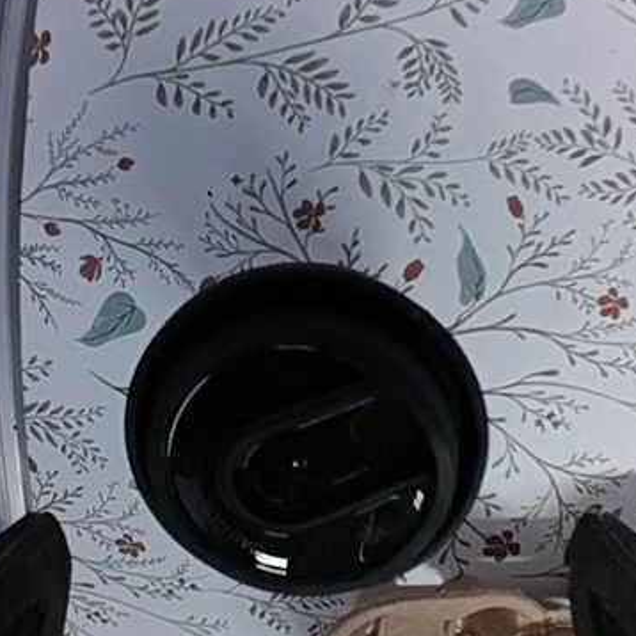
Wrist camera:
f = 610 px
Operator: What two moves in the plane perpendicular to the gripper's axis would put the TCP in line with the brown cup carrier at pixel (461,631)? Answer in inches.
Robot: 2.9 right, 8.1 down
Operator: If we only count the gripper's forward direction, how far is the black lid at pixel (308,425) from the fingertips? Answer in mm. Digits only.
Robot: 34
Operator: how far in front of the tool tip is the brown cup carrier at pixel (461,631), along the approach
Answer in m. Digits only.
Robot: 0.092
